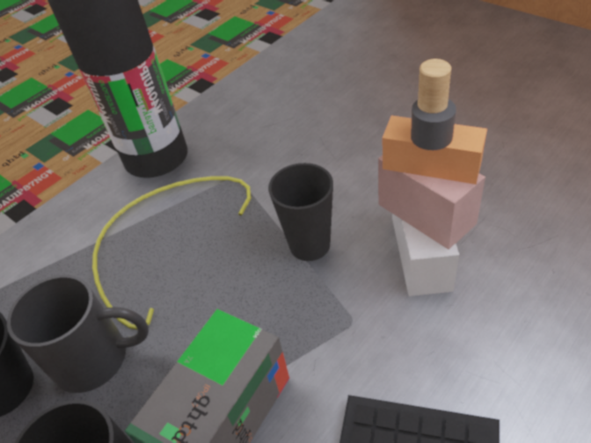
From the spot at pixel <368, 199> to the block located at <434, 162> it is eighteen centimetres.
Of the cup located at <307, 220> and the spot at pixel <179, 131>, the one in front from the camera's view is the cup located at <307, 220>.
The distance from the camera to the spot at pixel <457, 430> comes out to forty-seven centimetres.
Depth comparison of the spot at pixel <62, 257> and the spot at pixel <380, 202>: the farther is the spot at pixel <62, 257>.
